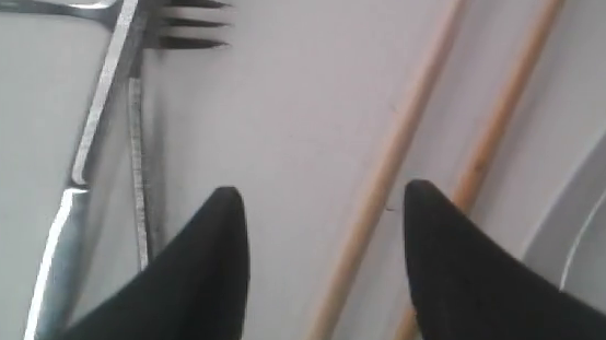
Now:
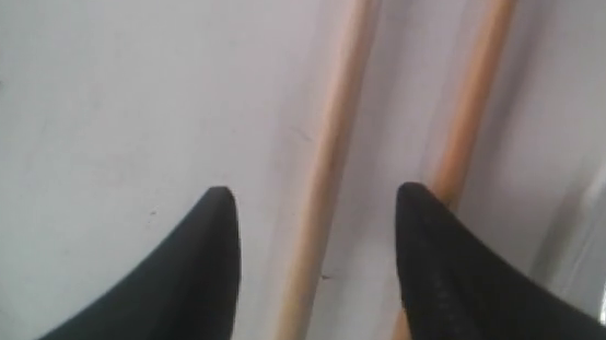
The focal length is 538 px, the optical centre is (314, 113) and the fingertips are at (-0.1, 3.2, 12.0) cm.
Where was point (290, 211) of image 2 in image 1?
[372, 161]
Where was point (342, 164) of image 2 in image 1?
[412, 135]
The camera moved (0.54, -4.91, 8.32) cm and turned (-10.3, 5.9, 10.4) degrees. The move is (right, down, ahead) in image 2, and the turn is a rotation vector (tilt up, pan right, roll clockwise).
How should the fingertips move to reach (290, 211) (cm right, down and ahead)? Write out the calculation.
Same point in image 1: (372, 161)
Lens distortion: small
Corrected for the turn = (372, 161) rotated by (10.3, -5.9, -10.4) degrees = (315, 58)
Parallax in y = 58 - 211 = -153 px
Pixels from centre = 58 - 113 = -55 px
Depth = (focal length * move down - pixels from centre * move ahead) / parallax = (538 * (-4.91) - (-55) * 8.32) / (-153) = (-2641.58 - (-457.6)) / (-153) = -2183.98 / (-153) = 14.3 cm
Right of the camera = (x - centre x) * depth / focal length = (290 - 314) * 14.3 / 538 = -0.6 cm
Down from the camera = (y - centre y) * depth / focal length = (211 - 113) * 14.3 / 538 = 2.6 cm
Offset = (right, down, depth) - fingertips = (-0.6, 2.6, 14.3) - (-0.1, 3.2, 12.0) = (-0.5, -0.6, 2.3) cm
Between the fingers? no
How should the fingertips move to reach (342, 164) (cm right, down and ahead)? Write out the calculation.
Same point in image 1: (412, 135)
Lens distortion: small
Corrected for the turn = (412, 135) rotated by (10.3, -5.9, -10.4) degrees = (350, 25)
Parallax in y = 25 - 164 = -139 px
Pixels from centre = 25 - 113 = -88 px
Depth = (focal length * move down - pixels from centre * move ahead) / parallax = (538 * (-4.91) - (-88) * 8.32) / (-139) = (-2641.58 - (-732.16)) / (-139) = -1909.42 / (-139) = 13.7 cm
Right of the camera = (x - centre x) * depth / focal length = (342 - 314) * 13.7 / 538 = 0.7 cm
Down from the camera = (y - centre y) * depth / focal length = (164 - 113) * 13.7 / 538 = 1.3 cm
Offset = (right, down, depth) - fingertips = (0.7, 1.3, 13.7) - (-0.1, 3.2, 12.0) = (0.8, -1.9, 1.7) cm
Between the fingers? no
